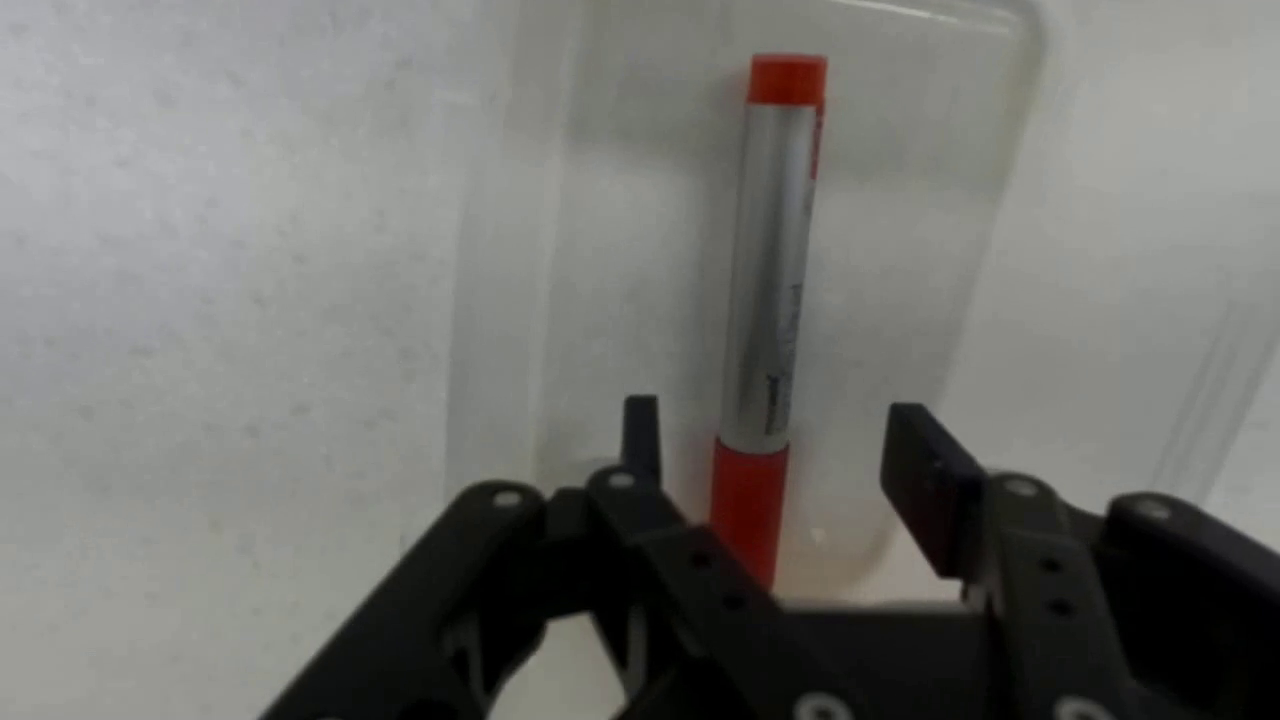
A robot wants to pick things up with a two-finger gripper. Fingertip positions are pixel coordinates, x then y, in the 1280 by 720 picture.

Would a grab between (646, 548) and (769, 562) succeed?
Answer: No

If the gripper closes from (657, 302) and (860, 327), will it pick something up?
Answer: Yes

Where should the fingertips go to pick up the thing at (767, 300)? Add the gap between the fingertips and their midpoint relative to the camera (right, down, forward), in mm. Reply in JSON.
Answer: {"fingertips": [[681, 323], [837, 325]], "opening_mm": 40, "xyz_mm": [29, -10, 186]}

